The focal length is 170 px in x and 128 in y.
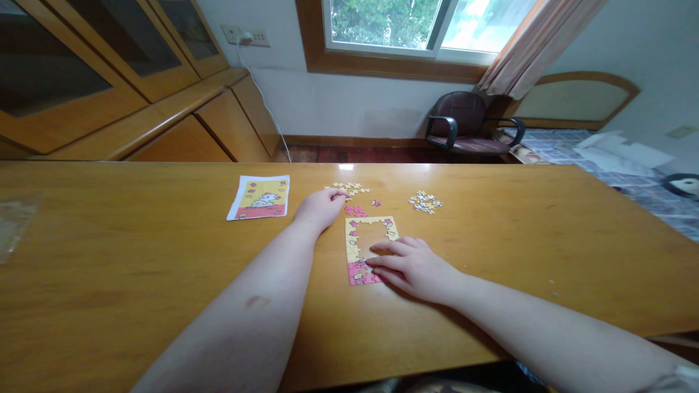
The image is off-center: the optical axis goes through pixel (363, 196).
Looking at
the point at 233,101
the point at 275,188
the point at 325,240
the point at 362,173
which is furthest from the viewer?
the point at 233,101

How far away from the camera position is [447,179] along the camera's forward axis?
0.48 metres

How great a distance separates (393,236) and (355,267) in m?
0.10

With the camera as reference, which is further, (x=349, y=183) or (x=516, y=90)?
(x=516, y=90)

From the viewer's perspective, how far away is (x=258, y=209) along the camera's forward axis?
0.35m

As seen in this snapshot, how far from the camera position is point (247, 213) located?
0.34 metres

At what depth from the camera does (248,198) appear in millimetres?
372

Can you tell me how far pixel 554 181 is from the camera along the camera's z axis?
51.4 cm

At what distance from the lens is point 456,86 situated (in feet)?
4.47

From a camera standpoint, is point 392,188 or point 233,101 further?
point 233,101

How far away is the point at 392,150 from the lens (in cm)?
181.4

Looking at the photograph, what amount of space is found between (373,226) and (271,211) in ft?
0.69

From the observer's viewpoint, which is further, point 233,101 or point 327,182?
point 233,101

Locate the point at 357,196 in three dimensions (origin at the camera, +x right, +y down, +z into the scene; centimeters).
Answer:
(-1.4, -0.1, 40.0)

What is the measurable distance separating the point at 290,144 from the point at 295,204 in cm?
171.6

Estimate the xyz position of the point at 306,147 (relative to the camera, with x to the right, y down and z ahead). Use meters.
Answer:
(-0.594, -0.676, 1.780)

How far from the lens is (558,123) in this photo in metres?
1.56

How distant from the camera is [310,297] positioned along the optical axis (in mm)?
259

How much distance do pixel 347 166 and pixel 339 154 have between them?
1331mm

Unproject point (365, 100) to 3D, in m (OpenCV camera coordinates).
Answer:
(0.020, -1.057, 1.418)

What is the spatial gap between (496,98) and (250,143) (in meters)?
1.94

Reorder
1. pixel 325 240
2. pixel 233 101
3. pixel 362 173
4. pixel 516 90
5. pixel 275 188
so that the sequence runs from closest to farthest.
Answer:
pixel 325 240
pixel 275 188
pixel 362 173
pixel 233 101
pixel 516 90

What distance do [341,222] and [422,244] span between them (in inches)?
6.23
